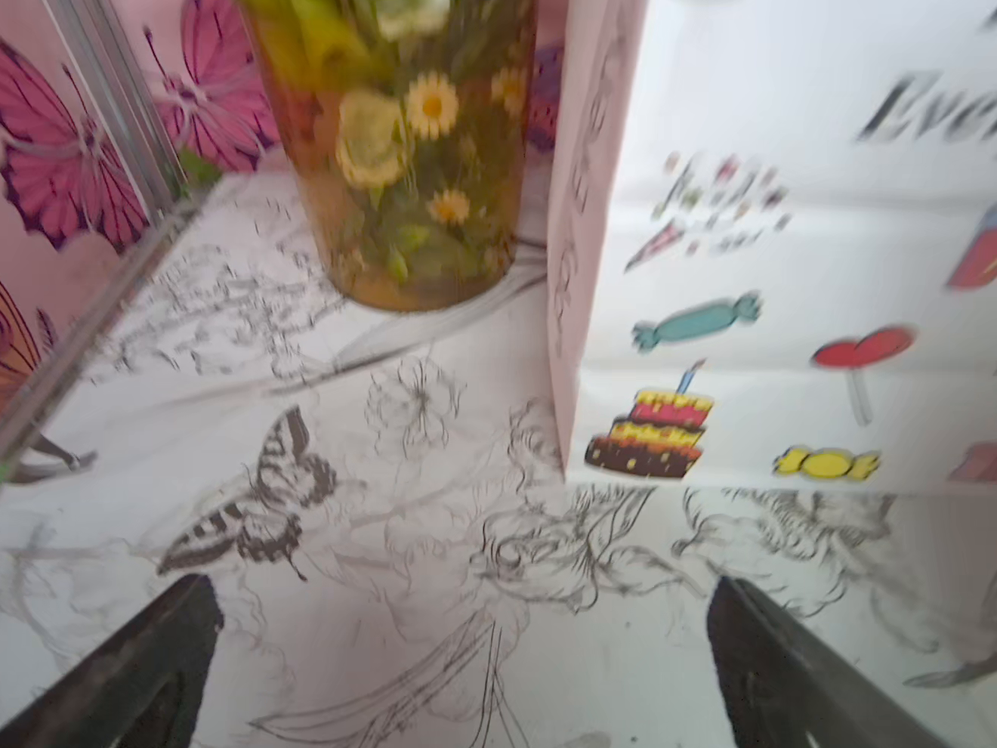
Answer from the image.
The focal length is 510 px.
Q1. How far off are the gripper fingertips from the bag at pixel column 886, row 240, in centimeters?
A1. Close to 14.8 cm.

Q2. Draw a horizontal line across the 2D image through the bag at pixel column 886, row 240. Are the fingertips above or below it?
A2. The fingertips appear below the bag at pixel column 886, row 240 in the 2D image.

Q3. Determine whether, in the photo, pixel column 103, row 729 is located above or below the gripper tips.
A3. Pixel column 103, row 729 appears below the gripper tips in the photo.

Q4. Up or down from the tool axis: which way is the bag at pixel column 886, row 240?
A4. It's up in the gripper's frame.

